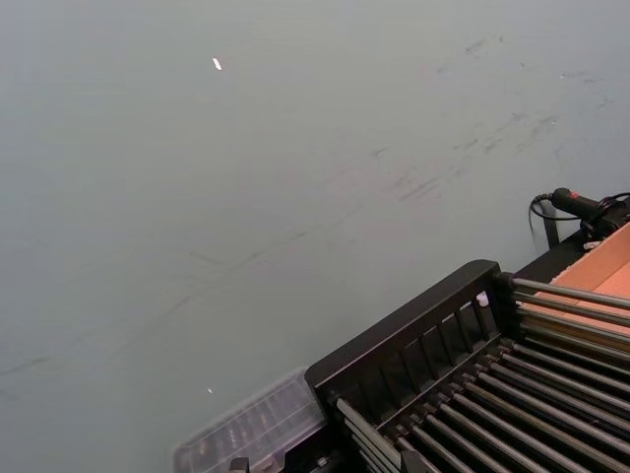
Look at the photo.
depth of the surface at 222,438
Approximately 0.442 m.
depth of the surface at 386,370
Approximately 0.388 m.
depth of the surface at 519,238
Approximately 0.589 m.
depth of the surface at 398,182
Approximately 0.480 m.
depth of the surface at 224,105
Approximately 0.378 m.
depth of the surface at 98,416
Approximately 0.436 m.
